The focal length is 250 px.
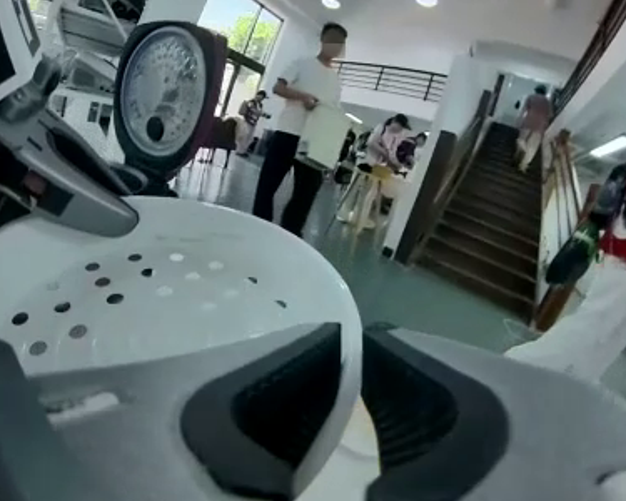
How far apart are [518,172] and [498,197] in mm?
979

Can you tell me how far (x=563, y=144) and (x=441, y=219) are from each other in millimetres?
2472

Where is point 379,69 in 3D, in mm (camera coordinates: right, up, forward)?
(1676, 4783, 5376)

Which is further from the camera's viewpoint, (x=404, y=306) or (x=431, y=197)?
(x=431, y=197)

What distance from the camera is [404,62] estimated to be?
4.992 metres

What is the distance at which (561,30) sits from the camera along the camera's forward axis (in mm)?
2484

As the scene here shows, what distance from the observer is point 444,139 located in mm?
1829

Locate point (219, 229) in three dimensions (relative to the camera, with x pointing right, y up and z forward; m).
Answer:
(-0.068, 0.014, 0.181)

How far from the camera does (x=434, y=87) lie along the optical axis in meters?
4.793

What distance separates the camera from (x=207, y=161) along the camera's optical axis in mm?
3919

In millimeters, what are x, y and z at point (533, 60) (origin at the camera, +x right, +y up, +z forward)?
(4978, 4150, 3300)

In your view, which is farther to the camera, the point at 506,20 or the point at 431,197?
the point at 506,20

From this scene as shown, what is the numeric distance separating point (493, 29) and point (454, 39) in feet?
3.284

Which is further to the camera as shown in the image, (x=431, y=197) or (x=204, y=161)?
(x=204, y=161)

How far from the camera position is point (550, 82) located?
326.8 centimetres

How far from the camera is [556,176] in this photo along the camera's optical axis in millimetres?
2386

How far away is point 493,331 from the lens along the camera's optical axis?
61.73 inches

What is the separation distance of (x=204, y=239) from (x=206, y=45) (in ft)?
1.107

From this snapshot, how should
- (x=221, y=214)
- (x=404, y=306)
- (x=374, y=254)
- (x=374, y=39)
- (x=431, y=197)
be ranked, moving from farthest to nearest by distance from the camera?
1. (x=374, y=39)
2. (x=374, y=254)
3. (x=431, y=197)
4. (x=404, y=306)
5. (x=221, y=214)

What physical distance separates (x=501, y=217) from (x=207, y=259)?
3310 mm

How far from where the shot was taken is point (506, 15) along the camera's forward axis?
121.95 inches

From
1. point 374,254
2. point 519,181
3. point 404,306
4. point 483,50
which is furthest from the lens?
point 483,50

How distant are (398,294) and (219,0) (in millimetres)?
7334
